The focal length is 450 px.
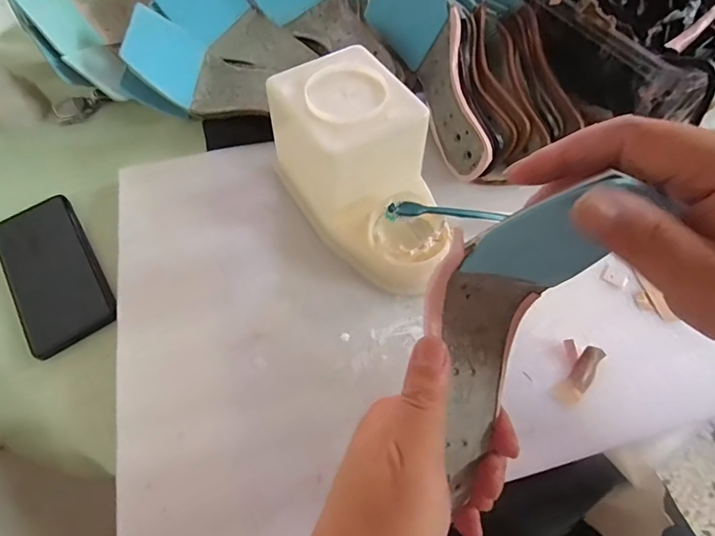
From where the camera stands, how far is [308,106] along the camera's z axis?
34.8 cm

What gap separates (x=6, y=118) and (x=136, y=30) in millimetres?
199

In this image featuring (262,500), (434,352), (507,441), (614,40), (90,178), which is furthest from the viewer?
(90,178)

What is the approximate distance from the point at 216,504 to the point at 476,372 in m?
0.204

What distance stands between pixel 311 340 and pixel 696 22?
1.635ft

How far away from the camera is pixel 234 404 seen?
1.128ft

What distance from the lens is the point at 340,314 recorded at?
1.250 feet

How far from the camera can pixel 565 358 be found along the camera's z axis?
357 mm

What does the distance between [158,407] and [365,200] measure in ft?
0.762

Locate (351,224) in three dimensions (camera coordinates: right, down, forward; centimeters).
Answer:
(-0.6, -3.7, 38.5)

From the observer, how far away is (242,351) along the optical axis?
0.365 meters

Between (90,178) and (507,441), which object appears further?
(90,178)

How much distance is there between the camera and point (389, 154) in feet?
1.203

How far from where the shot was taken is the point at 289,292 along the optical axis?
1.288 ft

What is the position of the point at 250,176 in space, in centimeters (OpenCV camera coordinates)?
(-11.0, -9.3, 45.0)

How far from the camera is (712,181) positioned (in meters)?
0.175

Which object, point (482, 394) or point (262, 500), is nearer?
point (482, 394)

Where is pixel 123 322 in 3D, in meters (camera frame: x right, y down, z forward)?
(-0.198, 0.046, 0.371)

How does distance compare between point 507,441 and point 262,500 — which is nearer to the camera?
point 507,441

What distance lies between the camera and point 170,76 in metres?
0.476

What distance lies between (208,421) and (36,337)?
184 mm

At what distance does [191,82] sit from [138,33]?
0.221 feet

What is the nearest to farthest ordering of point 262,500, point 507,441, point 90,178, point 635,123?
point 635,123
point 507,441
point 262,500
point 90,178
